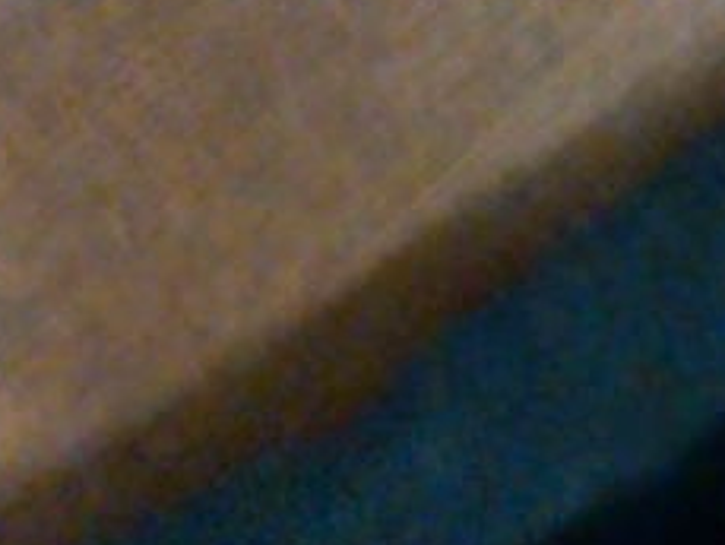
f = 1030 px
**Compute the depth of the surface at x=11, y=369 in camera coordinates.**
approximately 0.099 m

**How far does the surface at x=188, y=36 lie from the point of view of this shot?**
approximately 0.097 m

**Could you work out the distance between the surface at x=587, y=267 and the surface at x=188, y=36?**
approximately 0.040 m

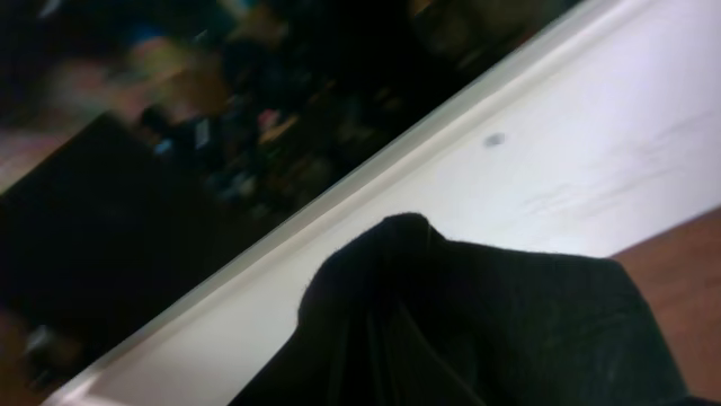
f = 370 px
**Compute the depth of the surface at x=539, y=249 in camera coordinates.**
approximately 0.603 m

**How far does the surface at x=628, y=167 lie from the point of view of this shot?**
approximately 0.515 m

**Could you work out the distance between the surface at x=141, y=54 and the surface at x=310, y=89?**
approximately 1.104 m

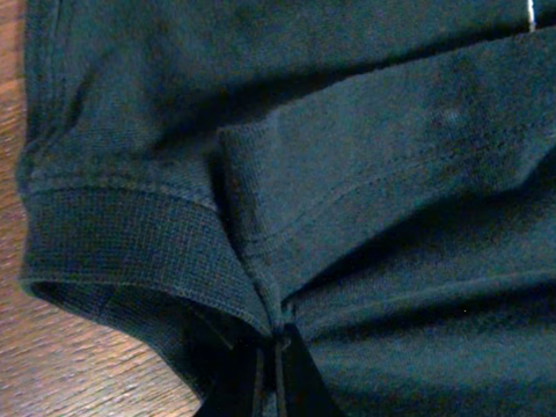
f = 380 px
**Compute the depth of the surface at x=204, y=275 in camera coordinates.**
approximately 0.088 m

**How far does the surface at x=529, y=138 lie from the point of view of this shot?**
approximately 0.114 m

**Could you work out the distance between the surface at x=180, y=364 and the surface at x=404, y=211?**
approximately 0.074 m

